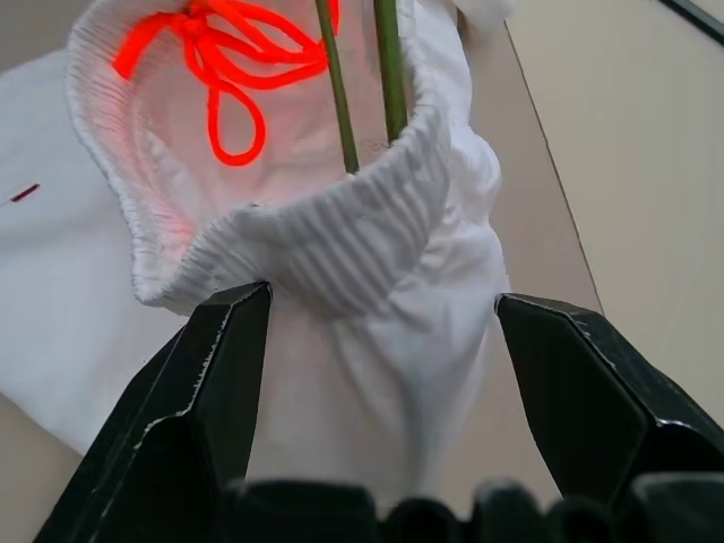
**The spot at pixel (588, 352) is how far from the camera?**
0.068 meters.

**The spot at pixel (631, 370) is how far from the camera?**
0.064 meters.

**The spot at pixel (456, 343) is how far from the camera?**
0.093 meters.

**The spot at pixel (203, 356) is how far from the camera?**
0.066 meters.

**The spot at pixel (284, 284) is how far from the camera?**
0.088 meters.

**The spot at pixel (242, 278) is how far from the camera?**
0.089 meters.

